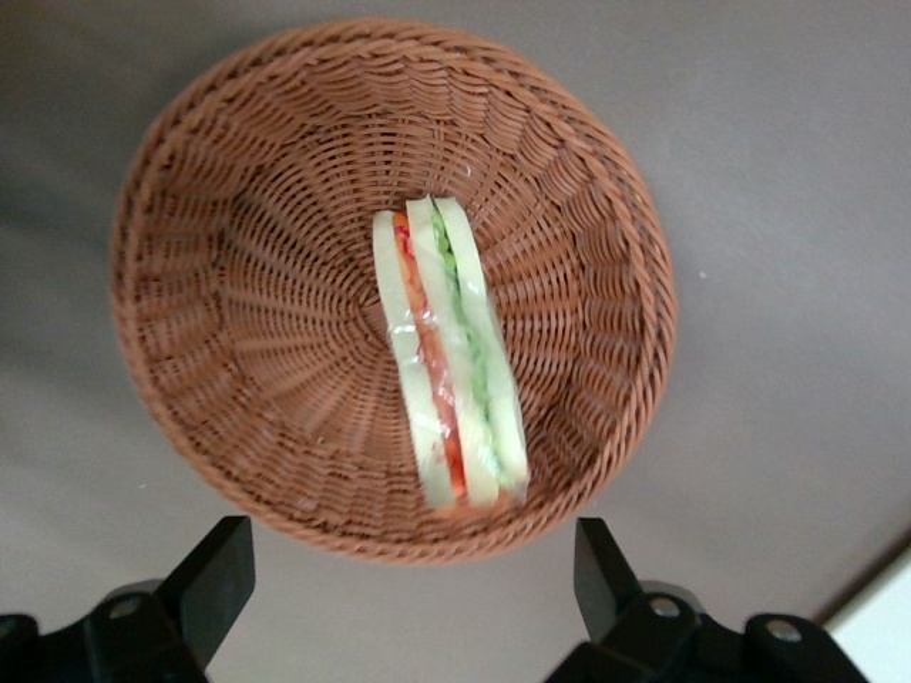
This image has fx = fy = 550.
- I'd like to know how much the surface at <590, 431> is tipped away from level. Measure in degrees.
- 64°
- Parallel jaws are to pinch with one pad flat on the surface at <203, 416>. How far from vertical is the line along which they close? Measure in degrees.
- 61°
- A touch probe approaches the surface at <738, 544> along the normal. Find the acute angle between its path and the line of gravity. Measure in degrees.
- 0°
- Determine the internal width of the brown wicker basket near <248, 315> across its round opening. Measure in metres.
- 0.274m
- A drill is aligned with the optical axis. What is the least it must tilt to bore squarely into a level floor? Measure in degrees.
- 22°
